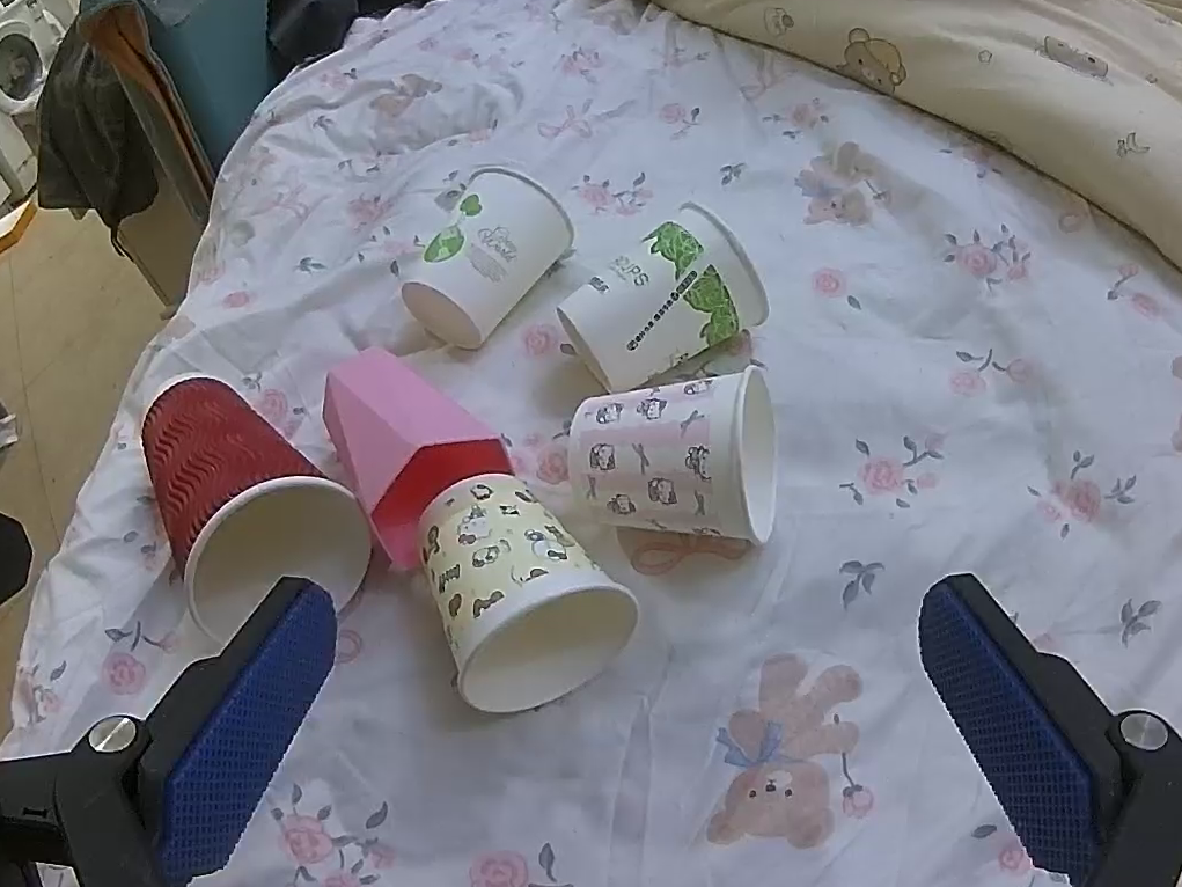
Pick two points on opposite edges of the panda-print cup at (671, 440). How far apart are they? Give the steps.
Actual size ≈ 5.5 cm
Edges: (670, 385), (674, 532)
Apparent size = sqrt((674 - 670)^2 + (532 - 385)^2) = 147 px
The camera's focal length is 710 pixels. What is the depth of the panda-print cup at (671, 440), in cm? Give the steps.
Depth = focal length * actual size / apparent size = 710 * 5.5 / 147 = 26.6 cm
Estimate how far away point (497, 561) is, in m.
0.232
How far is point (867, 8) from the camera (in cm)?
46.1
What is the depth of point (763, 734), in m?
0.235
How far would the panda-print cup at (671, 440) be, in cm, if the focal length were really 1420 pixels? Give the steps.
Depth = focal length * actual size / apparent size = 1420 * 5.5 / 147 = 53.1 cm
